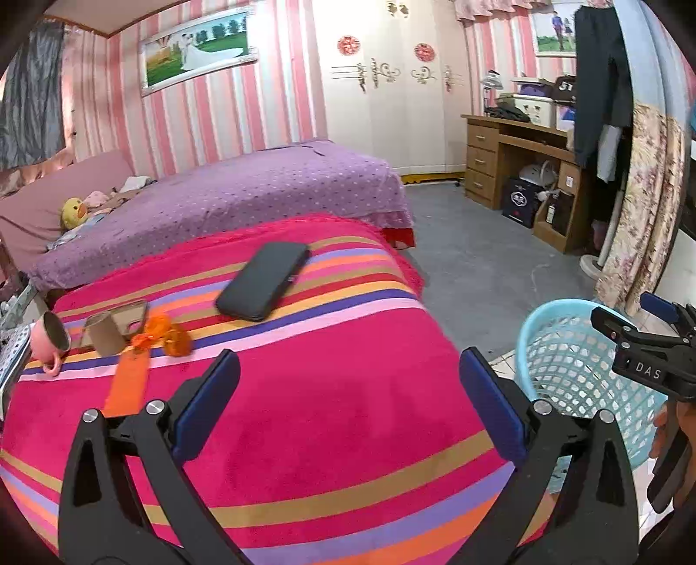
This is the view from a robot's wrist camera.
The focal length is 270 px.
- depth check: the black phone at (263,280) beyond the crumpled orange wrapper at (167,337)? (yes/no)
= yes
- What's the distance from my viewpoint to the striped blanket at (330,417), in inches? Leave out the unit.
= 7.6
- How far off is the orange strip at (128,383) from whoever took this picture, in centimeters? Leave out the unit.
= 21.5
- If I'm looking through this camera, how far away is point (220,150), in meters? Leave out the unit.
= 2.413
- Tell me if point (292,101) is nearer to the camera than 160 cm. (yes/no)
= no
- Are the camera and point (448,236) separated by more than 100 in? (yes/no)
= no
